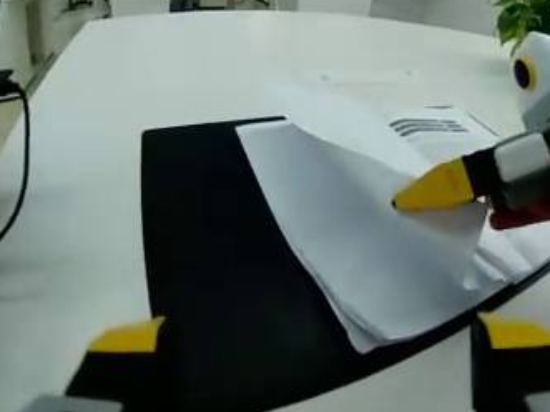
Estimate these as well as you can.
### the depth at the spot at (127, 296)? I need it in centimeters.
Approximately 22.9 cm.

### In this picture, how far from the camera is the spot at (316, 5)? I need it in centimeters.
Looks like 262.2 cm.

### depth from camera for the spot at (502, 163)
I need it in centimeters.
The spot at (502, 163) sits about 16.8 cm away.

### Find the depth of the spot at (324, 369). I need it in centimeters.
Close to 20.1 cm.

